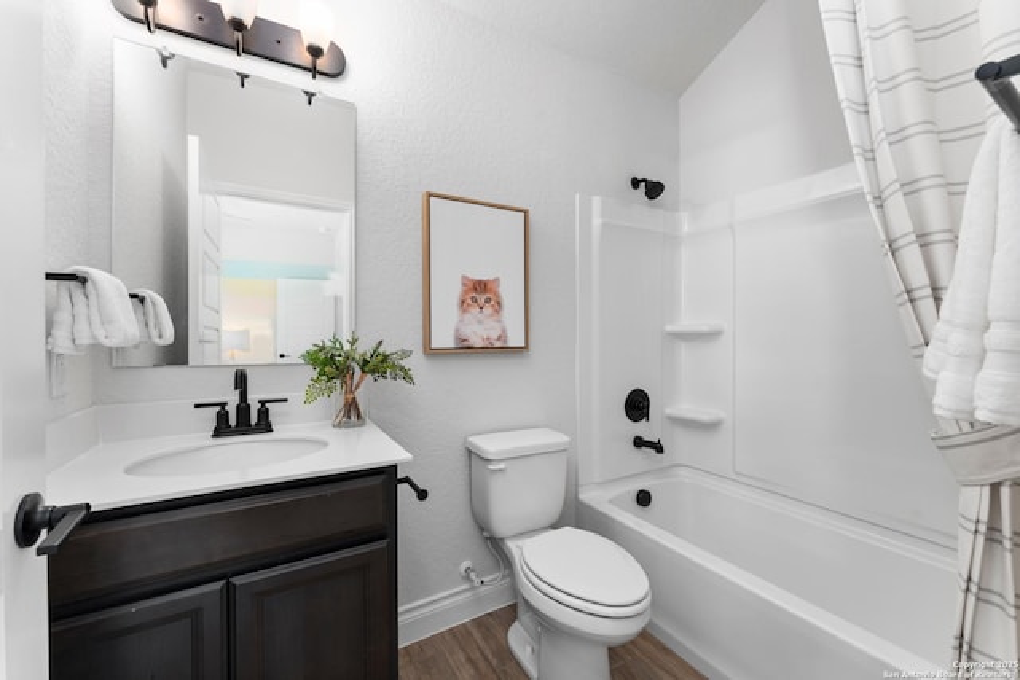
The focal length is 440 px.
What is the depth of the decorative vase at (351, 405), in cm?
149.4
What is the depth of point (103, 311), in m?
1.041
